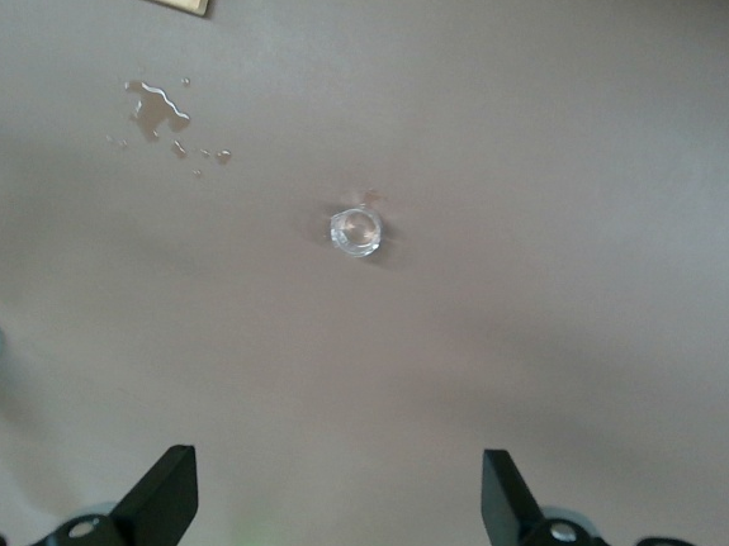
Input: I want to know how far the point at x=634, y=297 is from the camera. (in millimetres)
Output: 531 mm
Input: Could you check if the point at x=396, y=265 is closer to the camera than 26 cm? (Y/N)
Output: N
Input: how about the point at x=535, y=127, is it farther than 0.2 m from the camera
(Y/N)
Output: Y
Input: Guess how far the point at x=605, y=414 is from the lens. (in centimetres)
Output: 56.3 cm
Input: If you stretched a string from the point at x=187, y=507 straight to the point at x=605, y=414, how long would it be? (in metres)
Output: 0.547 m
